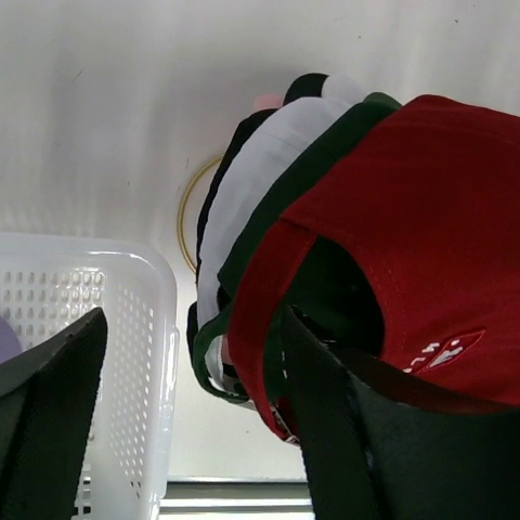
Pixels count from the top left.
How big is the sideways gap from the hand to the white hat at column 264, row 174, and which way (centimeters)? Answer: right 3.5 centimeters
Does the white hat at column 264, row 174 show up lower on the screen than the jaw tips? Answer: no
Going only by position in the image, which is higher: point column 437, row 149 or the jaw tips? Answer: point column 437, row 149
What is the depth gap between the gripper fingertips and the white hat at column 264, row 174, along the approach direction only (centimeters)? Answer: ~8.6 centimeters
